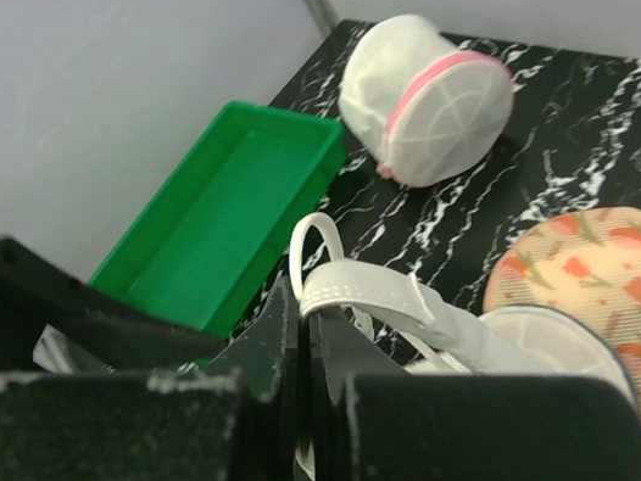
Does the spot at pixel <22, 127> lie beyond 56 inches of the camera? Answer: No
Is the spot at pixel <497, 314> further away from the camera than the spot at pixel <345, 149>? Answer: No
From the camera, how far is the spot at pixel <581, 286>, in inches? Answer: 16.4 inches
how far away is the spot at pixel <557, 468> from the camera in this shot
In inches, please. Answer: 1.2 inches
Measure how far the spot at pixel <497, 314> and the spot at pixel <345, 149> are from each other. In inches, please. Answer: 13.6 inches
